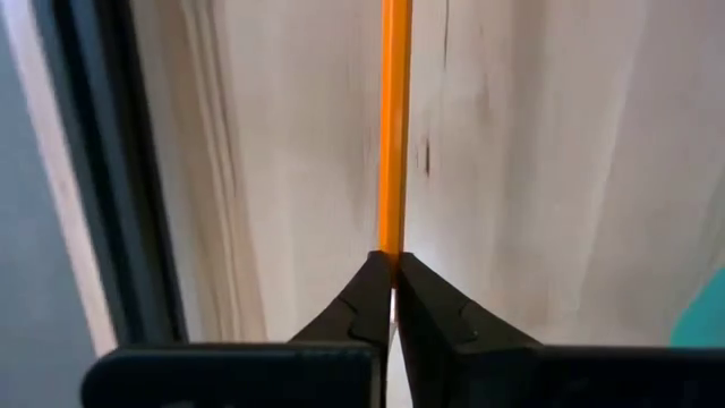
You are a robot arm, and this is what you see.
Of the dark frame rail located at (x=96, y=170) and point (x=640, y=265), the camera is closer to the dark frame rail located at (x=96, y=170).
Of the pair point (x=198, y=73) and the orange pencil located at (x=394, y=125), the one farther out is point (x=198, y=73).
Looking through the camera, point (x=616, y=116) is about 137 millimeters away.
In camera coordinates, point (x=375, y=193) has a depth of 145 millimeters.
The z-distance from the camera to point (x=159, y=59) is 127 millimeters.
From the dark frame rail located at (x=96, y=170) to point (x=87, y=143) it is 9 millimeters.
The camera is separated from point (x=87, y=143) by 118 millimeters.
